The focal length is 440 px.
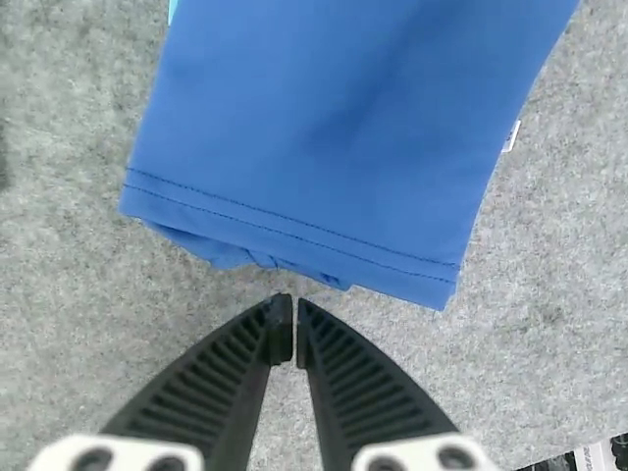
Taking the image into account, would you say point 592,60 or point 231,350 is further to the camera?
point 592,60

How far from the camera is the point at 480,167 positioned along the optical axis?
7.10 inches

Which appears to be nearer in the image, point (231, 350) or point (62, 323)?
point (231, 350)

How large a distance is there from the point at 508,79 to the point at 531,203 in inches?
4.22

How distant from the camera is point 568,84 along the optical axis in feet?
0.805

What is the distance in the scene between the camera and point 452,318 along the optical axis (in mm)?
270

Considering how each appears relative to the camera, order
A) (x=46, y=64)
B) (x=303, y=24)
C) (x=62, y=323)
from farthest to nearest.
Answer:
(x=62, y=323)
(x=46, y=64)
(x=303, y=24)

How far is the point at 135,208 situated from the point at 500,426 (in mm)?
259

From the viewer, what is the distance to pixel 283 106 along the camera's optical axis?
0.180 metres

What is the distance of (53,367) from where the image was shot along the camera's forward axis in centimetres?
24.8

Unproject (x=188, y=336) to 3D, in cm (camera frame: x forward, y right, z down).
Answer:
(25.3, -7.7, 5.7)

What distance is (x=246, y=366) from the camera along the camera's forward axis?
10.3cm

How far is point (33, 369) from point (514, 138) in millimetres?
299

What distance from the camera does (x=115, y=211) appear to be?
0.234 meters

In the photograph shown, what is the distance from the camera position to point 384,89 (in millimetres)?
180

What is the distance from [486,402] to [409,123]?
0.647 feet

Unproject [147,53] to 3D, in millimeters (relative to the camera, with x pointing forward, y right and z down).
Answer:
(219, -87, -90)

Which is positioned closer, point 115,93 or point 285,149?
point 285,149

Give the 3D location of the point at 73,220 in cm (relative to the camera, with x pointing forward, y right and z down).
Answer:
(23.3, -13.1, -0.8)

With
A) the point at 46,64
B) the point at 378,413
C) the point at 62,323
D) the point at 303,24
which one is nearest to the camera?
the point at 378,413

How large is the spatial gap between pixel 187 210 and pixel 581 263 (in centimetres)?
23.3

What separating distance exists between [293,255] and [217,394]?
10.2cm

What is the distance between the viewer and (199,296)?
24.9cm
